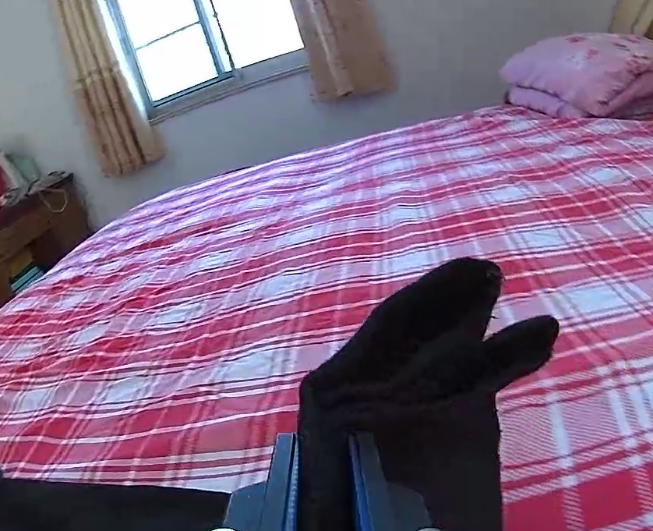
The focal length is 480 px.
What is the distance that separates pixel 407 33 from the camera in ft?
7.39

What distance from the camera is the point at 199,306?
667 millimetres

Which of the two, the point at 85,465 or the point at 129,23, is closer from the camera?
the point at 85,465

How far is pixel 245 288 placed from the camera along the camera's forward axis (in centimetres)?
67.9

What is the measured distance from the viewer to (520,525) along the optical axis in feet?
0.75

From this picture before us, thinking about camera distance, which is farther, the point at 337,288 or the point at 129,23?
the point at 129,23

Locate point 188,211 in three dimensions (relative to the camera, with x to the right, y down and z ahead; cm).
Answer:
(-36.7, -14.9, 125.0)

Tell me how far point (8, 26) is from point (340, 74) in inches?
87.41

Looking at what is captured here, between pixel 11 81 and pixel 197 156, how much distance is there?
4.803 feet

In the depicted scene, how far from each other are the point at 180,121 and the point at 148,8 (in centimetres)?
74.7

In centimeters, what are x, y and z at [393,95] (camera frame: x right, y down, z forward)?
(34.6, -89.3, 239.3)

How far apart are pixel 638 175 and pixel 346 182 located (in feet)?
2.02

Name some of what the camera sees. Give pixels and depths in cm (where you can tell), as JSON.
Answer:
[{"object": "folded pink blanket", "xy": [601, 76], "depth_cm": 103.9}, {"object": "pants", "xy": [17, 523]}]

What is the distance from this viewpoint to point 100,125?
8.146 feet

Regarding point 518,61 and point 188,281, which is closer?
point 188,281

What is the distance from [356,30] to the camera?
2.20 meters

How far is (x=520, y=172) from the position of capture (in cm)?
81.1

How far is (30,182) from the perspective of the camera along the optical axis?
256.1cm
